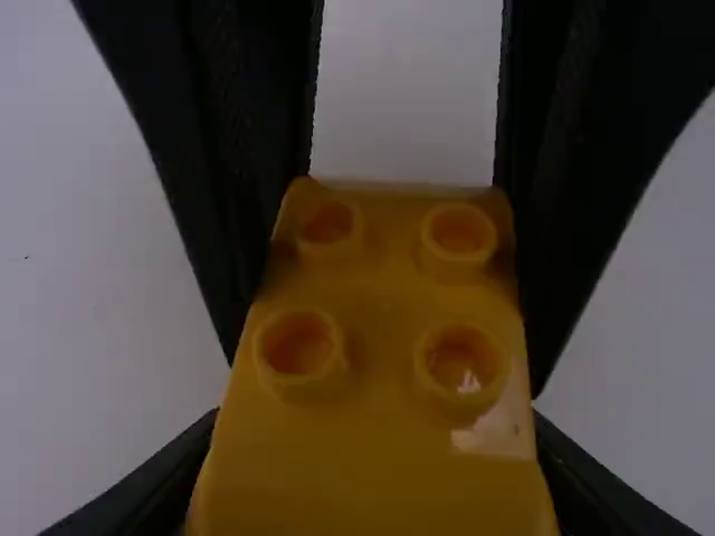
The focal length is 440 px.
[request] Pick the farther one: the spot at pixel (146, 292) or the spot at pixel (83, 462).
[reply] the spot at pixel (146, 292)
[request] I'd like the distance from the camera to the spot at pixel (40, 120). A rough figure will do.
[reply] 7 in
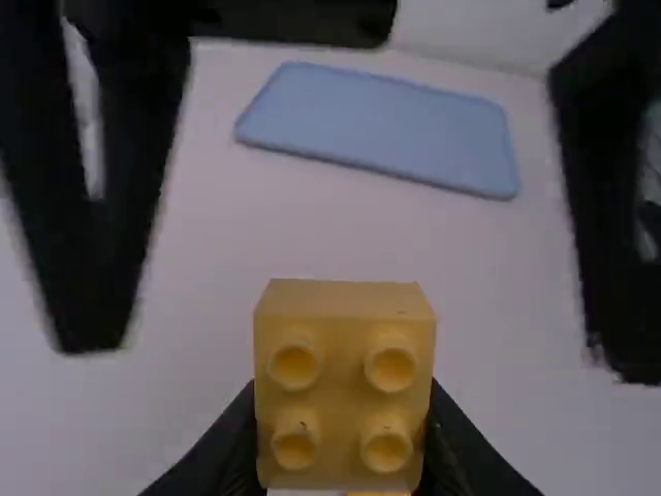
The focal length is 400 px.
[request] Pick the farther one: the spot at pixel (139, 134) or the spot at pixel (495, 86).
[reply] the spot at pixel (495, 86)
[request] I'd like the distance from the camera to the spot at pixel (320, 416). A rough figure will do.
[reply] 3 in
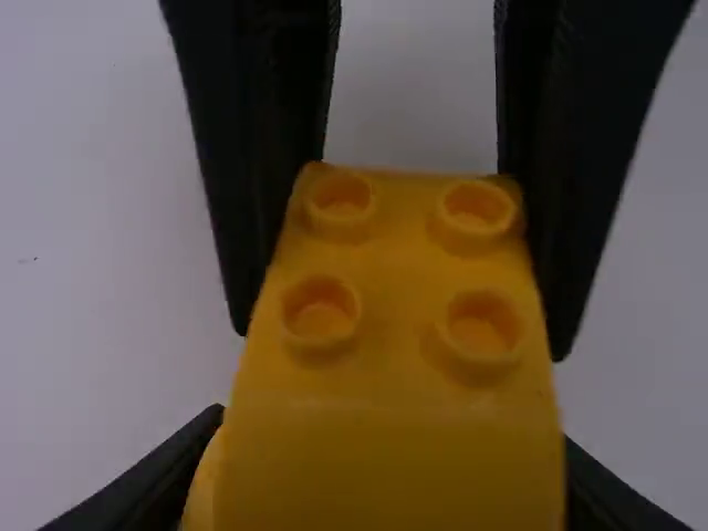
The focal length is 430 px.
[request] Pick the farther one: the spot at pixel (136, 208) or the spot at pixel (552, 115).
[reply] the spot at pixel (136, 208)
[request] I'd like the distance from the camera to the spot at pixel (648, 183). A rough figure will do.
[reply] 6 in
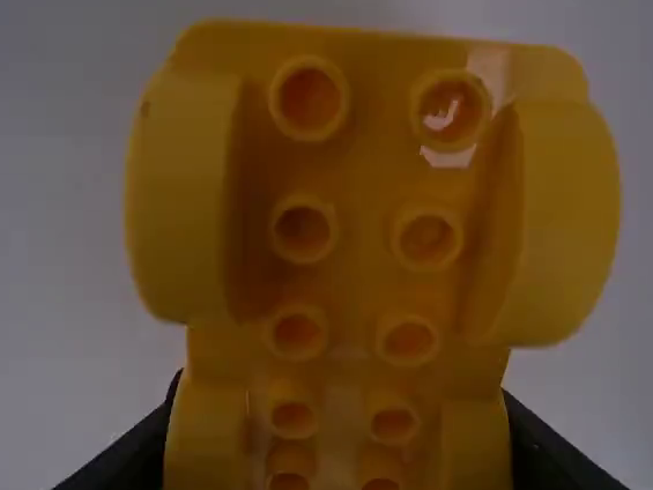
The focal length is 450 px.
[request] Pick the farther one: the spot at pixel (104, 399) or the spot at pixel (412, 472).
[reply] the spot at pixel (104, 399)
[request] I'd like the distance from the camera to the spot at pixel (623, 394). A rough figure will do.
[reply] 6 in
